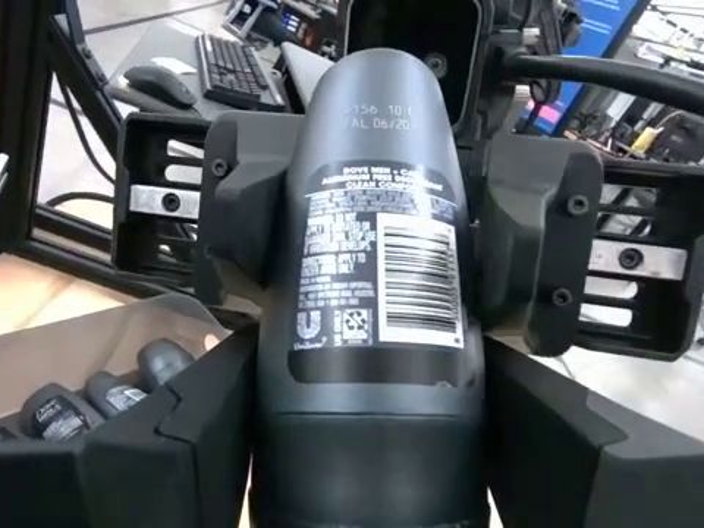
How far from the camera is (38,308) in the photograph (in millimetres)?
423

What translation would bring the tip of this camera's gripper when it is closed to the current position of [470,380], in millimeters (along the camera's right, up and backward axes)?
(17, 0, 28)

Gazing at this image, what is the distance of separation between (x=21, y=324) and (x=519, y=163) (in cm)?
44.3

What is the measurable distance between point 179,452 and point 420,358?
3.9 cm

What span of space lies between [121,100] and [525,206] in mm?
805

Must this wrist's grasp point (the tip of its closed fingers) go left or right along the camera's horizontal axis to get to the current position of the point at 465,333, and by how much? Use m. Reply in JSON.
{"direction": "right", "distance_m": 0.017}

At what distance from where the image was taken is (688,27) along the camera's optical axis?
196.66 inches

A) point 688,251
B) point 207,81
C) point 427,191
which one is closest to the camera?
point 427,191

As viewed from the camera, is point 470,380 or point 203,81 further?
point 203,81

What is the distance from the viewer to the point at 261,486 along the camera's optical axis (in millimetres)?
77

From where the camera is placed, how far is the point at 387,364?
0.076 meters

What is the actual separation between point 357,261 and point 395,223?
0.010 m

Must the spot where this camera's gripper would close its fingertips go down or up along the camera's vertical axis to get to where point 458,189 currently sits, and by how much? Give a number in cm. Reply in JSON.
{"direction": "up", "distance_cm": 3.4}

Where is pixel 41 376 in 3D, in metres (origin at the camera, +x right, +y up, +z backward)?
(-0.232, -0.084, -0.337)

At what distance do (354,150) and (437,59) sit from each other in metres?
0.089

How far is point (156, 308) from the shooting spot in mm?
387

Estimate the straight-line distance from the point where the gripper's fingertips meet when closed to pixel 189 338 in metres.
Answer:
0.332

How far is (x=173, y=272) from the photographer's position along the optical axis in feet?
0.558

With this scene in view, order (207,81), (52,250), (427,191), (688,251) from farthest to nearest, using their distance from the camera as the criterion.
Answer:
(207,81) → (52,250) → (688,251) → (427,191)

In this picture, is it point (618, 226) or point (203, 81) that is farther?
point (203, 81)

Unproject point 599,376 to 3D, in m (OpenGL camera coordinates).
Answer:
(1.424, -0.649, -2.853)

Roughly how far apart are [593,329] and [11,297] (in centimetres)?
47.3

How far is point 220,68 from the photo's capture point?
1.006 meters

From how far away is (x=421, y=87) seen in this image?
106 mm

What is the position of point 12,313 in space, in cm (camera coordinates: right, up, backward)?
(-30.7, -4.4, -40.7)

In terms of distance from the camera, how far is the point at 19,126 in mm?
391
